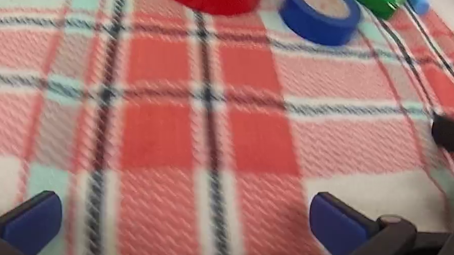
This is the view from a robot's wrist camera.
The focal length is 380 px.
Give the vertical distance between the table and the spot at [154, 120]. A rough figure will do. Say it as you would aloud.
Zero millimetres.

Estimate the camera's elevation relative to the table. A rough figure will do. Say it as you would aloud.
One hundred forty-four millimetres.

